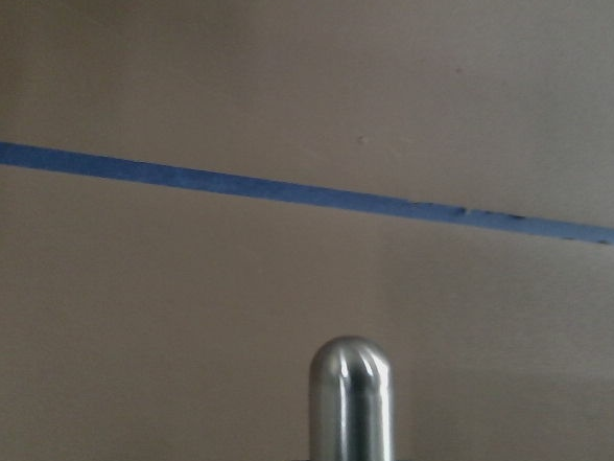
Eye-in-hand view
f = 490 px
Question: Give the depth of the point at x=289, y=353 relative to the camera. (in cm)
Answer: ~20.6 cm

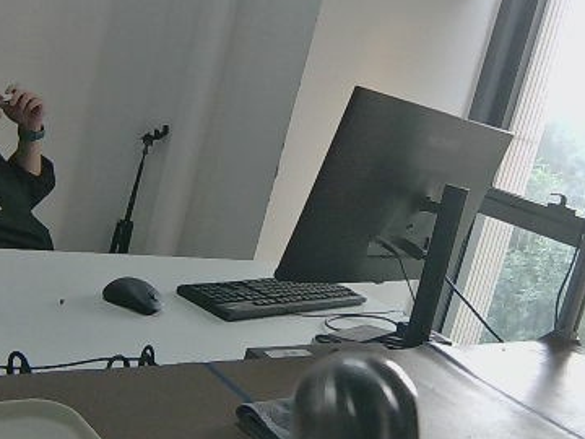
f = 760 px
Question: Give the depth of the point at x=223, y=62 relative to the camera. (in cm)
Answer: ~278.0 cm

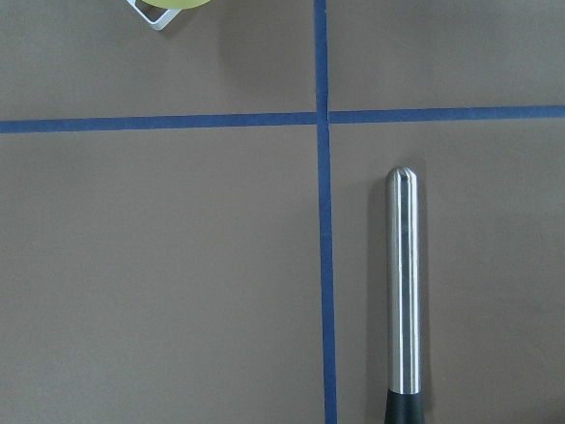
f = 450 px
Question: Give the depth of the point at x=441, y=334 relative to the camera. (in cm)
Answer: ~36.3 cm

